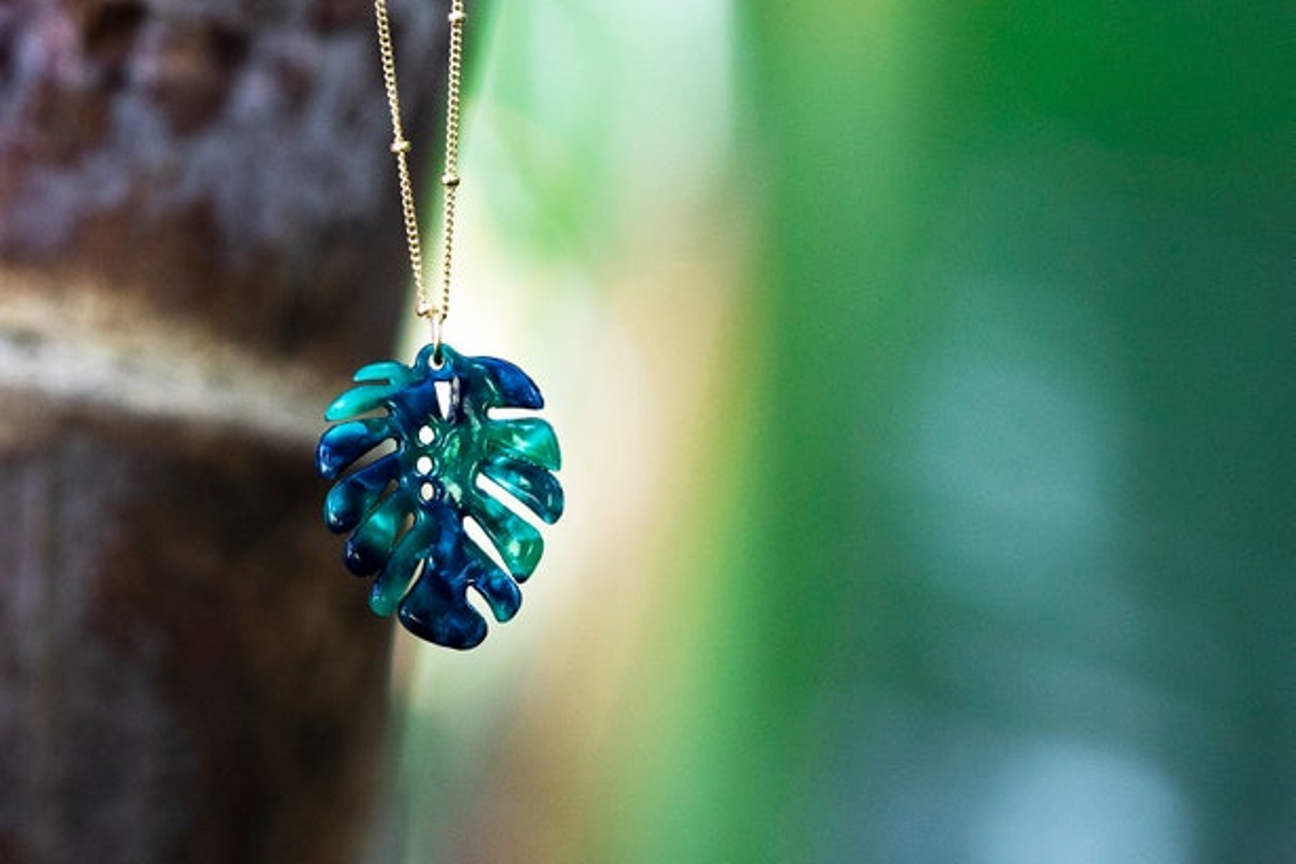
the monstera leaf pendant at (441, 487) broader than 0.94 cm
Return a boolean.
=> true
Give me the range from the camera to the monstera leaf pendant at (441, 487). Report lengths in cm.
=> 32.9
